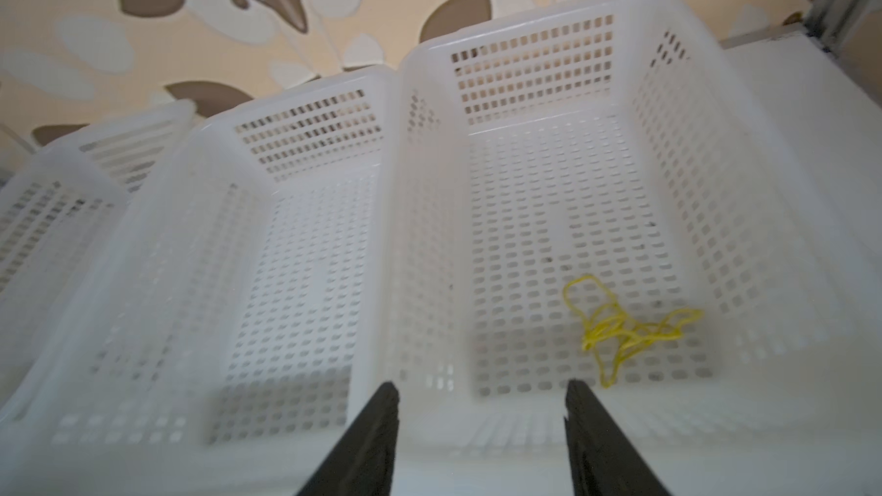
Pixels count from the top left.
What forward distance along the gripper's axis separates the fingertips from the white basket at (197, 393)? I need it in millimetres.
142 mm forward.
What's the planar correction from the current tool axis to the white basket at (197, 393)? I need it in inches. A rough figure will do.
You'd move 10 in to the left and 7 in down.
